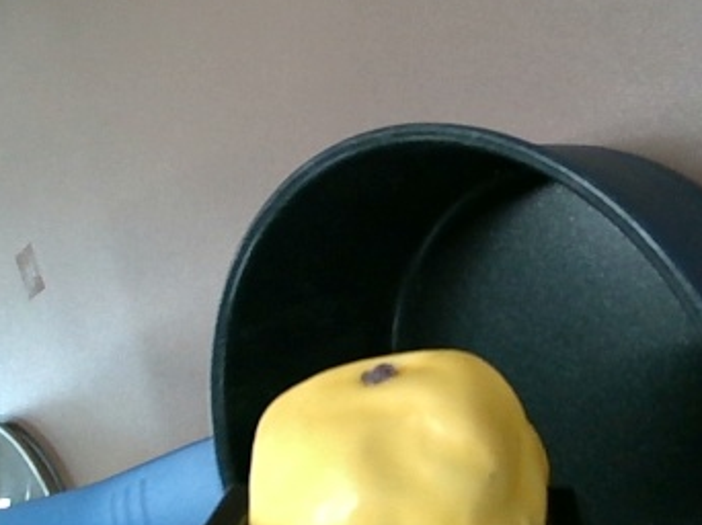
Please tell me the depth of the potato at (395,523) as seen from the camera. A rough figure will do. 5 in
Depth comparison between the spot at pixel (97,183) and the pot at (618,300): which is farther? The spot at pixel (97,183)
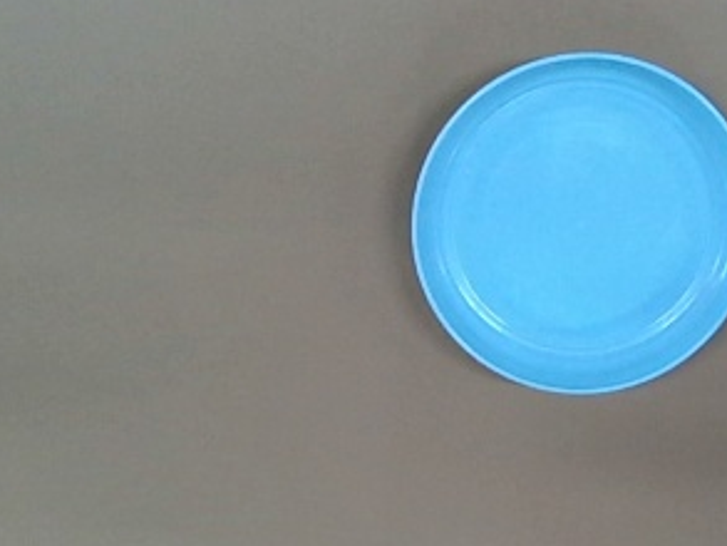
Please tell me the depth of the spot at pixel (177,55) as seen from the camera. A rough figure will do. 23 in
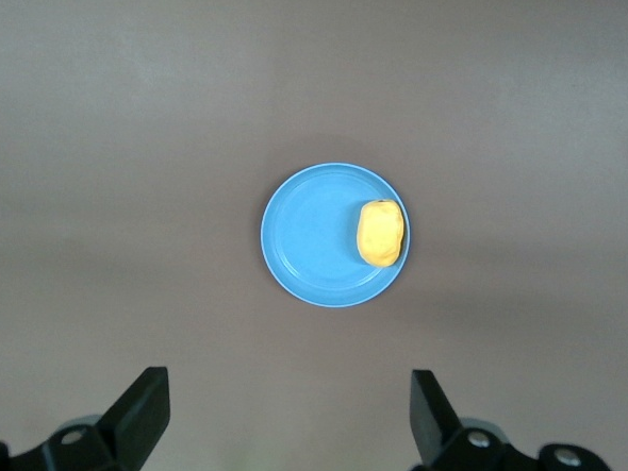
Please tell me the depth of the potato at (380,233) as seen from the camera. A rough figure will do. 21 in
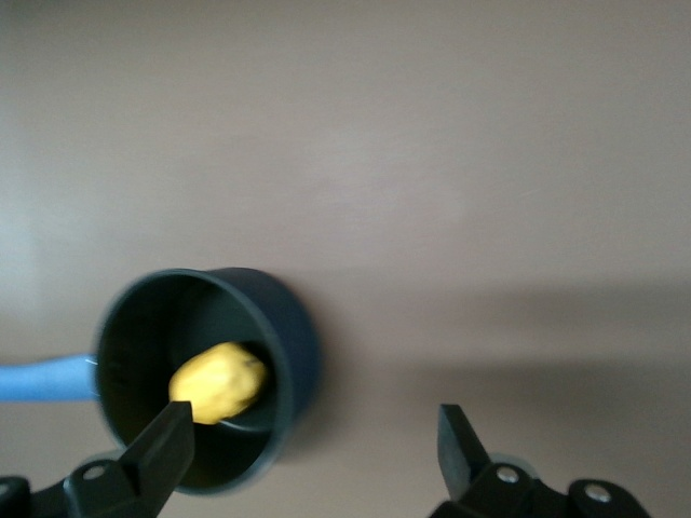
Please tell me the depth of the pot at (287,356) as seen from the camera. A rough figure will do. 11 in
